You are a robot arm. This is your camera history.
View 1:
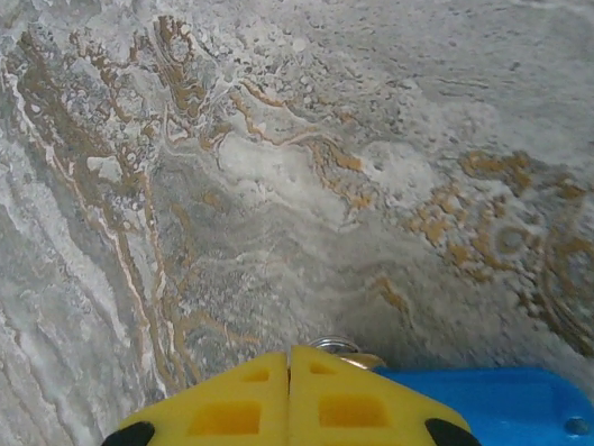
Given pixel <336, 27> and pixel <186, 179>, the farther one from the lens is pixel <186, 179>.
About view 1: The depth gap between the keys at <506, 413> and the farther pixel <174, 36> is 1.2 inches.
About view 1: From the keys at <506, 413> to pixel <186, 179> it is 3.7 inches.
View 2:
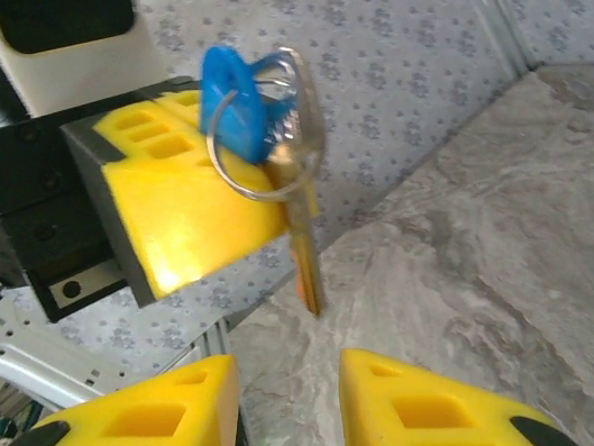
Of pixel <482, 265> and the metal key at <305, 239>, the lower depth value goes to the metal key at <305, 239>.
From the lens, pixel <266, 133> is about 3.4 inches away.
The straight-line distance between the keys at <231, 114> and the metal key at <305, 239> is 1.2 inches.
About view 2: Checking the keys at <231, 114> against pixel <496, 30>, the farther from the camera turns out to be pixel <496, 30>.
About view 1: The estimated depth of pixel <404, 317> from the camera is 3.9 inches.
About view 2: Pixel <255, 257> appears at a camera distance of 31.6 inches.
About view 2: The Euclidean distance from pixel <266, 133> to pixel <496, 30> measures 33.6 inches.
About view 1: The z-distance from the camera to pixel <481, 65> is 3.4 inches.
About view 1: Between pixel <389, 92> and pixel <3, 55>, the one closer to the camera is pixel <389, 92>.
